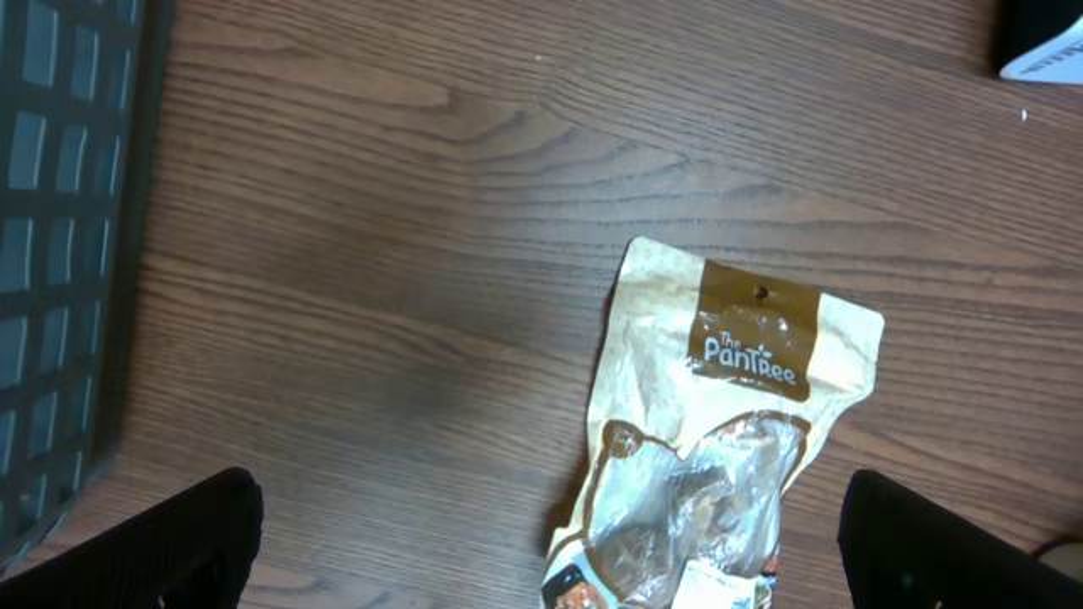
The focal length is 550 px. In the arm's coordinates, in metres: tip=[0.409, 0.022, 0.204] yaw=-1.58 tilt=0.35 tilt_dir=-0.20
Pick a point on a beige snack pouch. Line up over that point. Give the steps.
Beige snack pouch: pixel (738, 361)
Spot straight below the gripper: (513, 326)
Offset right in the picture ≈ 0.117 m
Offset up in the picture ≈ -0.015 m
Picture right, in the arm's axes = (cos(yaw), sin(yaw)) = (cos(-1.58), sin(-1.58)) = (-0.009, -1.000)
Picture up, in the arm's axes = (-sin(yaw), cos(yaw)) = (1.000, -0.009)
Move = offset right * picture right + offset up * picture up = 0.117 * (-0.009, -1.000) + (-0.015) * (1.000, -0.009) = (-0.016, -0.117) m
Target = tip + move = (0.409, 0.022) + (-0.016, -0.117) = (0.393, -0.095) m
Distance to move = sqrt((-0.016)^2 + (-0.117)^2) = 0.118 m
Already lined up (within 0.02 m)? 0.118 >= 0.02, so no
